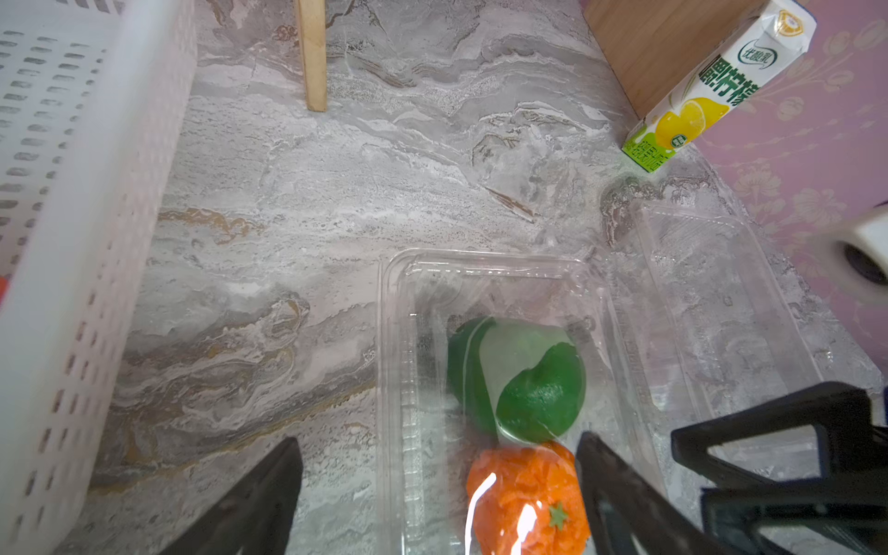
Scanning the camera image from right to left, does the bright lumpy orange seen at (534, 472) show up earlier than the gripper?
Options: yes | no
yes
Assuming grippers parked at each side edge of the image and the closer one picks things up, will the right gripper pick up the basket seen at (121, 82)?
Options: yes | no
no
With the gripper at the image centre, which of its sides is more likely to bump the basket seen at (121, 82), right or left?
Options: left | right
left
